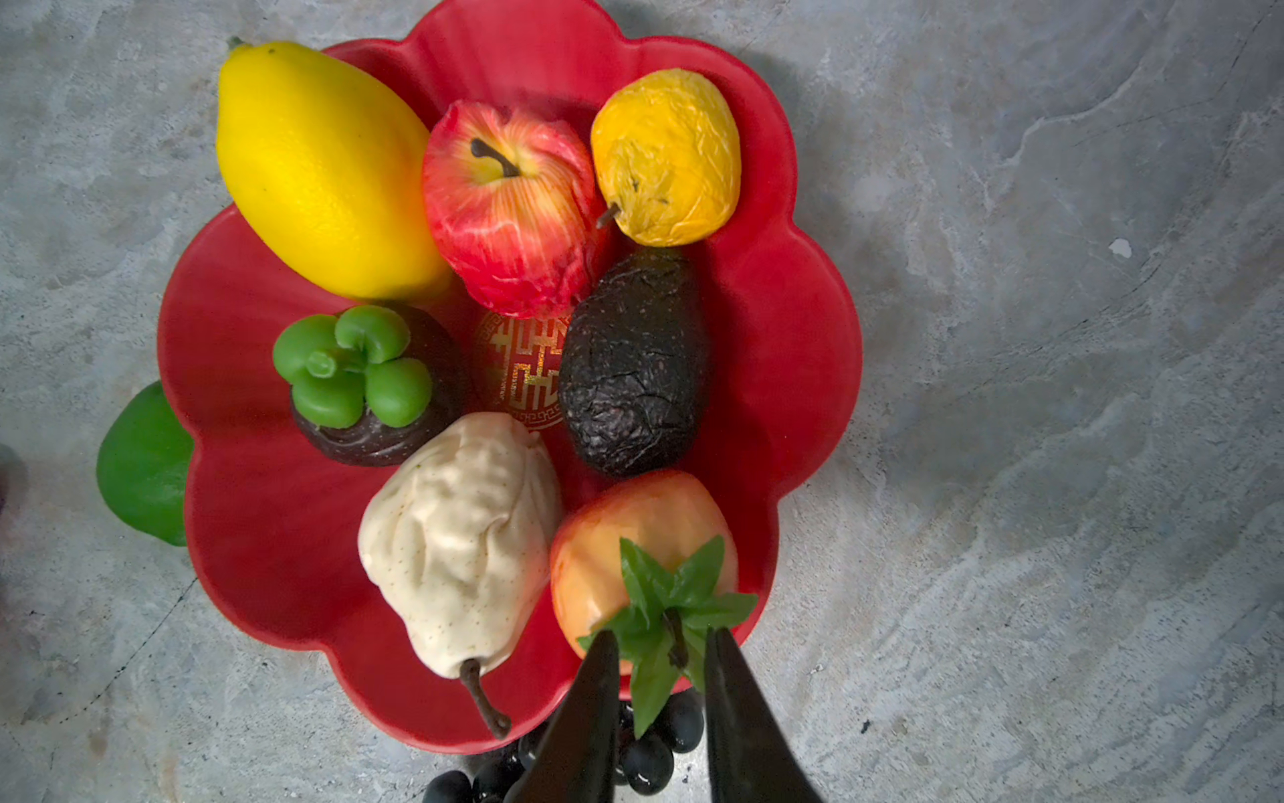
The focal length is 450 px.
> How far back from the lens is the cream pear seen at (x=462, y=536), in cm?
Its depth is about 13.2 cm.
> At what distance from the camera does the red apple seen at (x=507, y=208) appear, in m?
It's about 0.140 m away.
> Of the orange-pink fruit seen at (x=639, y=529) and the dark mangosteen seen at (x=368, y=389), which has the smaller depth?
The orange-pink fruit is the nearer one.
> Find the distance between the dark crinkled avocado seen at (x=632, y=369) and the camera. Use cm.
About 14.7 cm.
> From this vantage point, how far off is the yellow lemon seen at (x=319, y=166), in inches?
Approximately 5.6 in.
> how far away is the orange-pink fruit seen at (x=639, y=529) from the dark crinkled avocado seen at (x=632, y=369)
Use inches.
About 1.9 in apart.
